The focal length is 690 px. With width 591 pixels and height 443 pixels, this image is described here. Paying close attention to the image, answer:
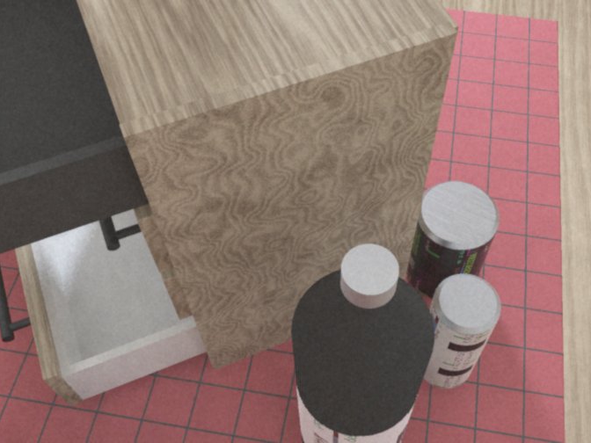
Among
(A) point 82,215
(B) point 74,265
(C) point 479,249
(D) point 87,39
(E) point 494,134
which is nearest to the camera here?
(A) point 82,215

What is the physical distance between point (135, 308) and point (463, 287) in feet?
1.053

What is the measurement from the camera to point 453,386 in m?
0.627

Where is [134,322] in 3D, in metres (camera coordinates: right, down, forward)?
(-0.154, 0.097, 0.670)

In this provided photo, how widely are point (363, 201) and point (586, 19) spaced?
1589 mm

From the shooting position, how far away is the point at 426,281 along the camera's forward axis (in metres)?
0.660

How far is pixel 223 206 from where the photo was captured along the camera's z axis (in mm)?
446

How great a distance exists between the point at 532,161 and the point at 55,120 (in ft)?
1.717

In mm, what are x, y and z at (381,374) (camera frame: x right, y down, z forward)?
(49, 87, 388)

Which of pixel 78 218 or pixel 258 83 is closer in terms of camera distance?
pixel 258 83

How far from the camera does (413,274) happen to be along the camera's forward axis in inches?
26.44

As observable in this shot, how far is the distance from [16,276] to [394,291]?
1.611ft

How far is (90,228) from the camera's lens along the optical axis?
2.393ft

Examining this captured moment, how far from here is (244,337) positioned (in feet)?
2.039

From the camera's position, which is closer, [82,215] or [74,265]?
[82,215]

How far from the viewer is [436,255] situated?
0.612 m

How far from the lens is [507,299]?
681 mm
